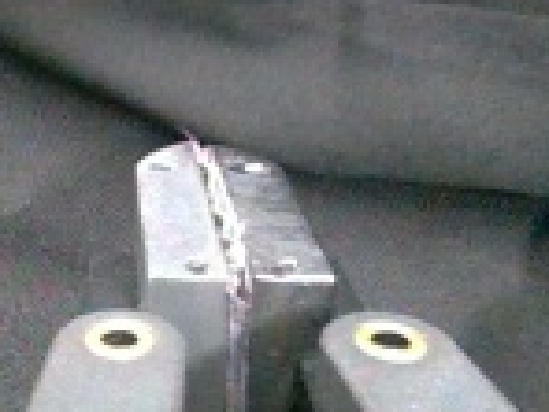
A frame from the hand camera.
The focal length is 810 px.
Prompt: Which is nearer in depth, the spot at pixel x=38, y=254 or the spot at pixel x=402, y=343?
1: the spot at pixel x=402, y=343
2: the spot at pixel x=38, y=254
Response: 1: the spot at pixel x=402, y=343

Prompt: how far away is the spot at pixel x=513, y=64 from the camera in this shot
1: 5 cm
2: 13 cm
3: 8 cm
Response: 2: 13 cm

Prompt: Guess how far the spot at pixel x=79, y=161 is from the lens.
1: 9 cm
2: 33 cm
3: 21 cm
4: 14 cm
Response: 4: 14 cm

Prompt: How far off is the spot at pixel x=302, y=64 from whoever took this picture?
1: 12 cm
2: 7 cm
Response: 1: 12 cm

